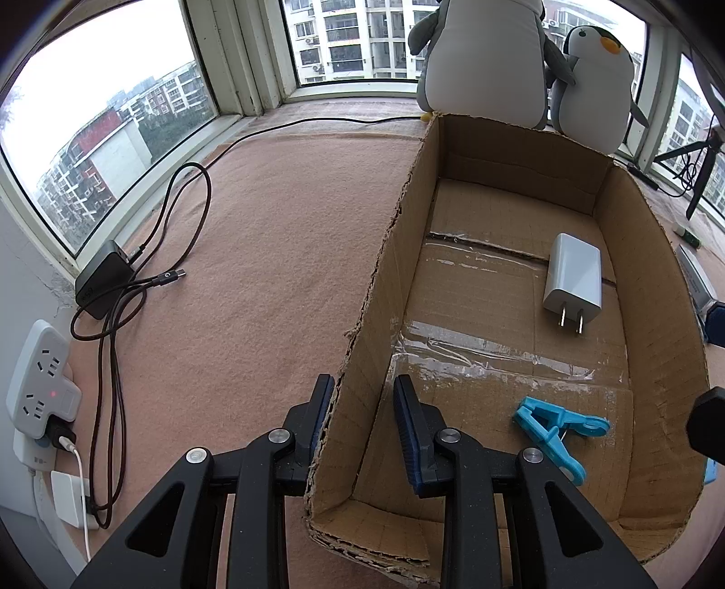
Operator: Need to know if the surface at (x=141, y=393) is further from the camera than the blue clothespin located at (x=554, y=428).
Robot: yes
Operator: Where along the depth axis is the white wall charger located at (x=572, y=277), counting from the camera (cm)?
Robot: 12.7
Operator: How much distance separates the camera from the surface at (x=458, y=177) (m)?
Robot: 0.212
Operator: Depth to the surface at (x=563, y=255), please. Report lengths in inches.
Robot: 5.3
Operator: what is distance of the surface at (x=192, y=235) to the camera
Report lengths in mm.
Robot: 222
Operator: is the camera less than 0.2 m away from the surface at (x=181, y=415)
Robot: yes
